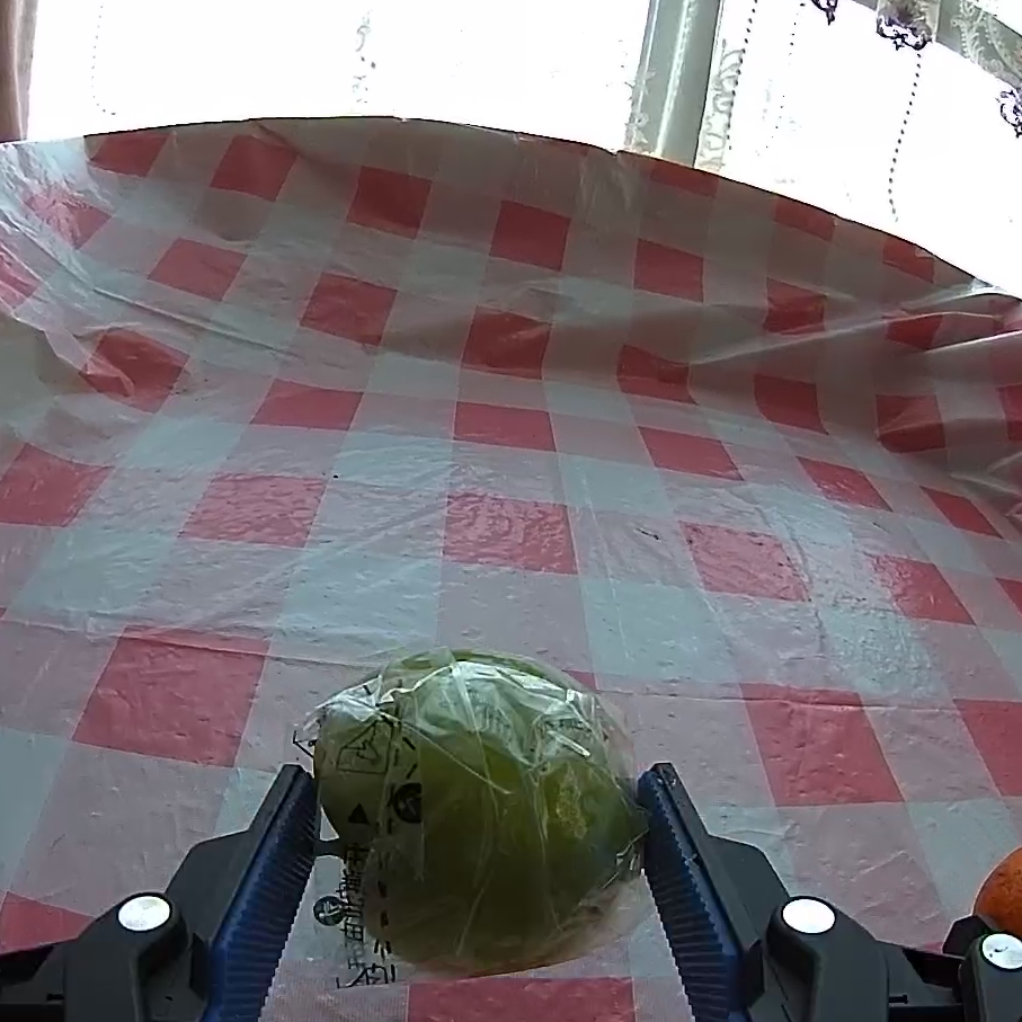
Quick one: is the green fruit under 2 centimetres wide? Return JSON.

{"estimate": false}

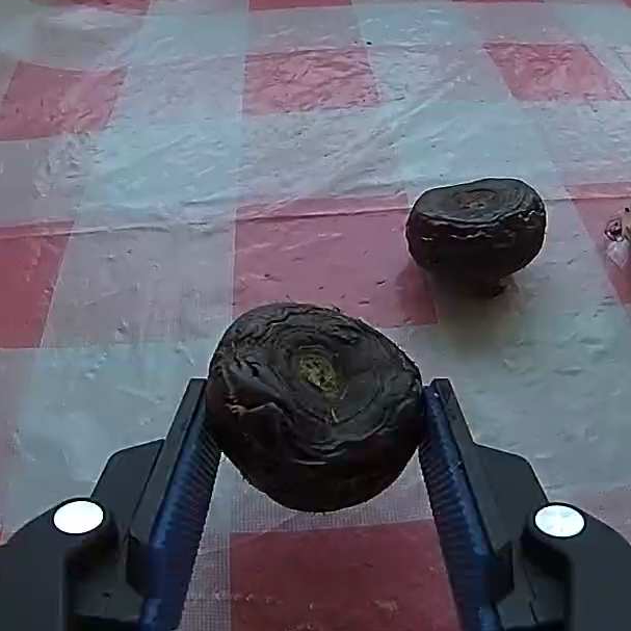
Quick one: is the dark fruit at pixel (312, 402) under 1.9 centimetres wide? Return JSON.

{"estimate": false}

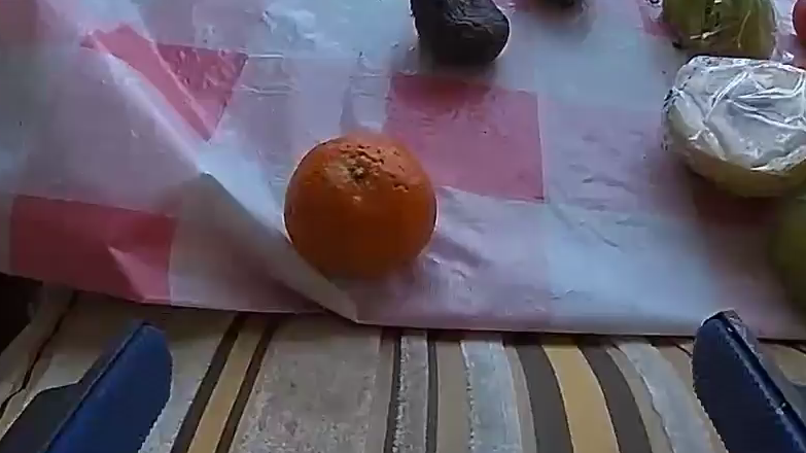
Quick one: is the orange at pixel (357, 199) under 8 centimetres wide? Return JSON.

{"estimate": true}

